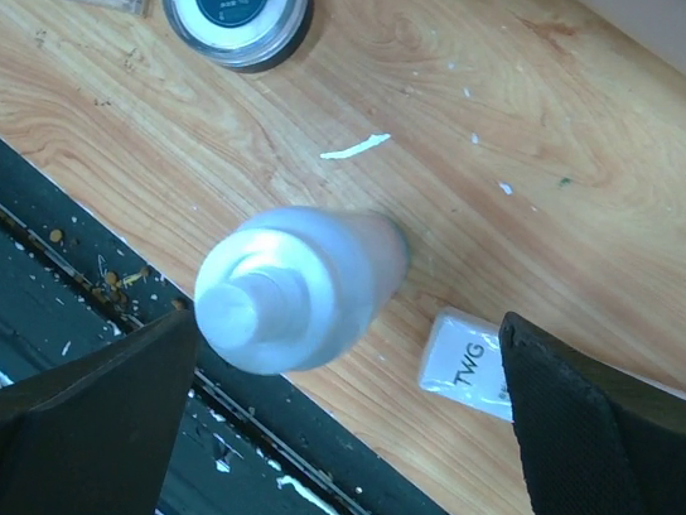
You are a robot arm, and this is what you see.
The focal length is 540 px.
1. Do you think point 28,308 or the white bottle near 295,288 is closer to the camera? Reply in plain English.
The nearer one is the white bottle near 295,288.
2. I need to know which of point 80,115 and point 264,287 is farther from the camera. Reply in plain English.
Point 80,115 is more distant.
3. Distance of point 559,159 from the lens? Reply in plain English.
About 237 millimetres.
4. Give me the depth of point 650,155. Reply in plain English.
I'd estimate 229 millimetres.
5. How much distance separates the camera from point 416,398? Reply in plain English.
257 millimetres, roughly.
6. Find the distance between point 151,133 and the camera. Reply in plain English.
Somewhere near 275 millimetres.
